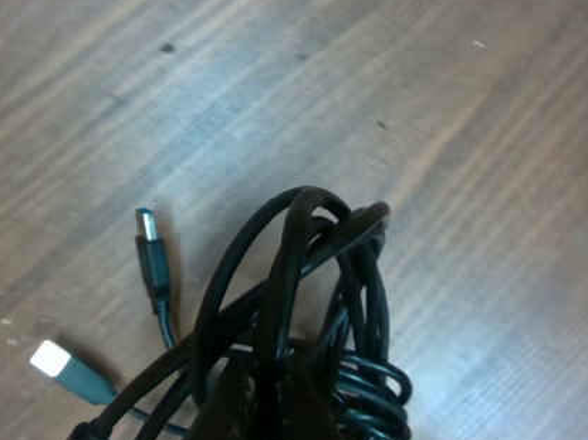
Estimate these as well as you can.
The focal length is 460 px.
sideways move to the silver-tipped connector seen at [147, 220] = 6.3 centimeters to the left.
approach-axis distance from the fingertips to the silver-tipped connector seen at [147, 220] = 13.9 centimeters.
